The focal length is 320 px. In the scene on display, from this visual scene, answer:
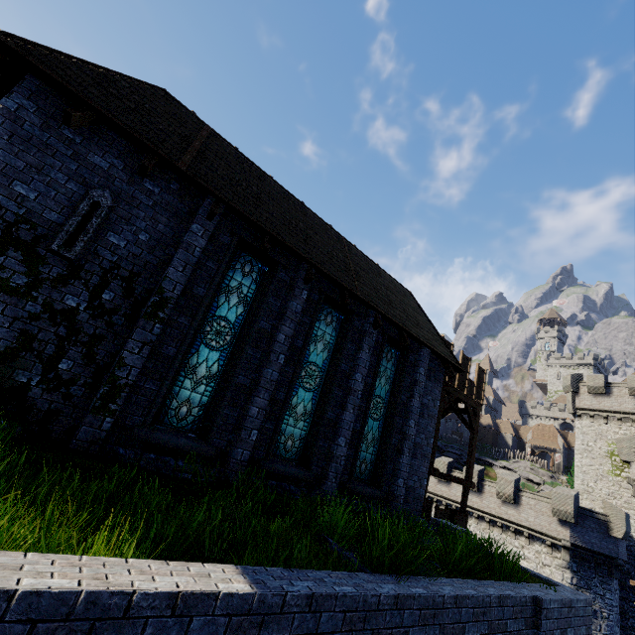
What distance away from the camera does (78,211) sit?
6258 mm

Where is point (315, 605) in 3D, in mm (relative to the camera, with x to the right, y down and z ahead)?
(-27, 3103, 3418)

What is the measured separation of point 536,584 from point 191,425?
29.2 feet

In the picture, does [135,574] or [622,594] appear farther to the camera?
[622,594]

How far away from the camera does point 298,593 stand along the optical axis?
3314 millimetres

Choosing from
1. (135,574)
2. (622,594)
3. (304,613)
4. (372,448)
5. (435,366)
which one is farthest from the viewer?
(622,594)

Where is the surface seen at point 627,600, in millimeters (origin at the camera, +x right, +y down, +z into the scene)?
(23132, 21134, 23688)

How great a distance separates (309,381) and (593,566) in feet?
94.4

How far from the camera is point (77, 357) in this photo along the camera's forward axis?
606 centimetres

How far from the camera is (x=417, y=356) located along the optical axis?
12141mm

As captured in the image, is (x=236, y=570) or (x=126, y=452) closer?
(x=236, y=570)

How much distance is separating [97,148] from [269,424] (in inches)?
286

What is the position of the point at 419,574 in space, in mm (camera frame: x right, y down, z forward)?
(1677, 4245, 5234)

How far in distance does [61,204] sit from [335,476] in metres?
9.05

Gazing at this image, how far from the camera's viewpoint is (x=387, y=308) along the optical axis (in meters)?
11.4

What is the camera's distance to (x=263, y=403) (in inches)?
308

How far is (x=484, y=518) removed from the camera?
91.1 feet

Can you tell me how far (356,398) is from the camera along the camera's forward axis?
9.70 m

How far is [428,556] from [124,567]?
6629 mm

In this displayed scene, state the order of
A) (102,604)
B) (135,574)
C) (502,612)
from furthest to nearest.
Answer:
(502,612) → (135,574) → (102,604)

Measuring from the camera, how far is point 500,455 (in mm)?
64562

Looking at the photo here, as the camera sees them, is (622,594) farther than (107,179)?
Yes

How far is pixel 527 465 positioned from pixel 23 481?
7428 centimetres
